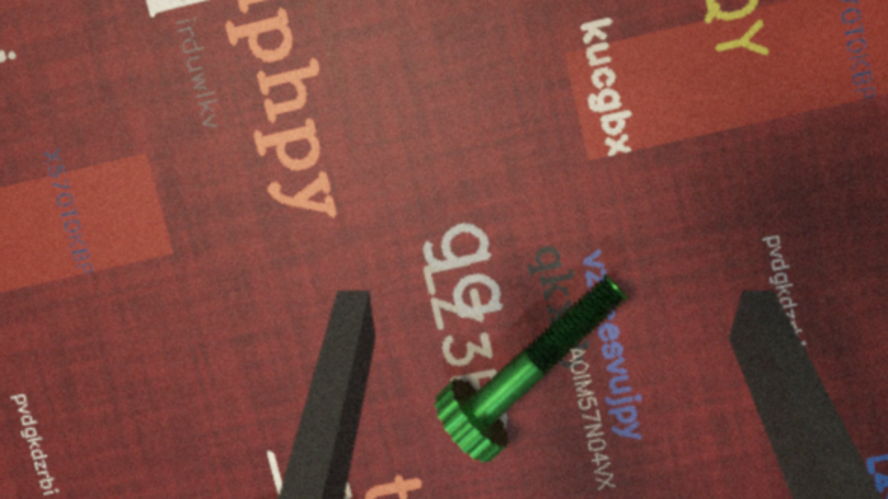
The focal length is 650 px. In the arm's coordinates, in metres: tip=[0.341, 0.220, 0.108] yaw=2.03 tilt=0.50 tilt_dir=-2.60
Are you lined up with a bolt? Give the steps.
Bolt: pixel (521, 374)
Going straight down, the gripper lands at: (538, 227)
Error right in the picture: about -0.005 m
Error up in the picture: about -0.039 m
Picture right, in the arm's axes = (cos(yaw), sin(yaw)) = (cos(2.03), sin(2.03)) = (-0.443, 0.896)
Picture up, in the arm's axes = (-sin(yaw), cos(yaw)) = (-0.896, -0.443)
Move = error right * picture right + error up * picture up = -0.005 * (-0.443, 0.896) + (-0.039) * (-0.896, -0.443) = (0.037, 0.013) m
Target = tip + move = (0.341, 0.220) + (0.037, 0.013) = (0.378, 0.233) m
Length of the move = sqrt(0.037^2 + 0.013^2) = 0.039 m
Lined up (within 0.02 m)? 0.039 >= 0.02, so no
